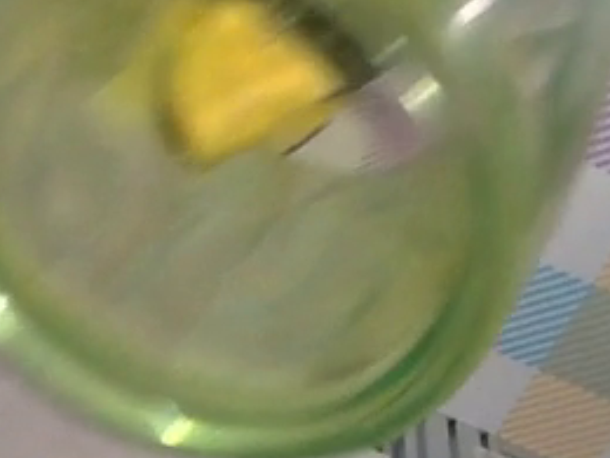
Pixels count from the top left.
Looking from the camera, how much further away is pixel (45, 456) than pixel (475, 97) in inches? No need to be exact.
20in
What's the camera depth reading for the cup seen at (261, 62) in inches? No need to be exact.
3in
Find the distance between pixel (299, 372) and the camera. (in inches) No need to be exact.
4in
Taking pixel (322, 24) as the reference, how far behind it is pixel (573, 372) in depth in inches? No need to be exact.
29in
the depth at pixel (238, 158) in inches? No need to be exact.
3in
For the log: distance between pixel (573, 372) and pixel (238, 158) in inches? No need to be exact.
30in
